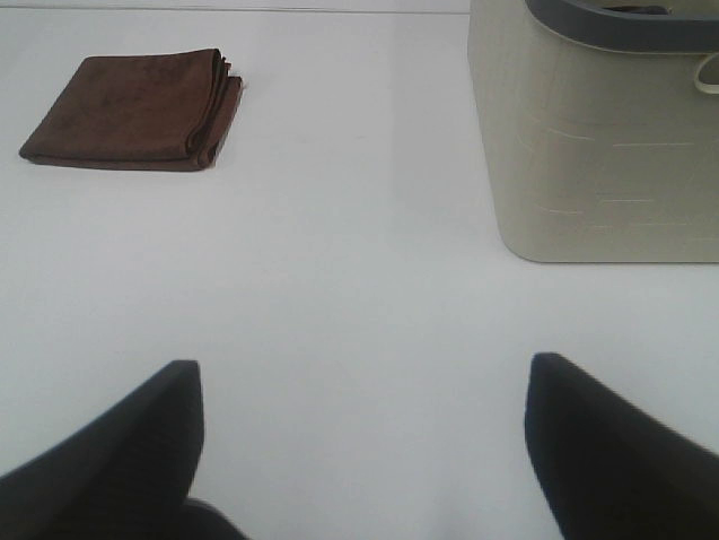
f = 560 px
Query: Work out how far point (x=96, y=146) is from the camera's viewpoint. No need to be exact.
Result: Estimated at 51 centimeters.
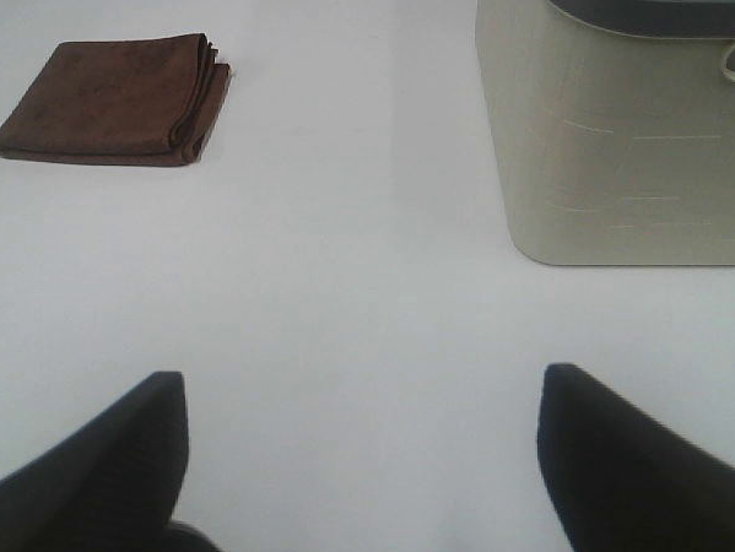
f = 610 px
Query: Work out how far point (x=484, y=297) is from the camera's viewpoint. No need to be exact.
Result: Estimated at 42 centimeters.
